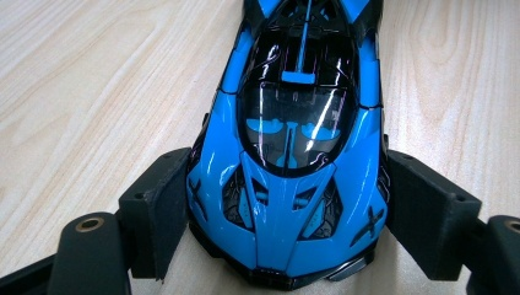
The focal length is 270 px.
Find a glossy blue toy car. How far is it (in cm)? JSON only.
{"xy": [287, 180], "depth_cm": 7.7}
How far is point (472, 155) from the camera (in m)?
0.11
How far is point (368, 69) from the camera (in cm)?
9.1
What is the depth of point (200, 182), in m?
0.08
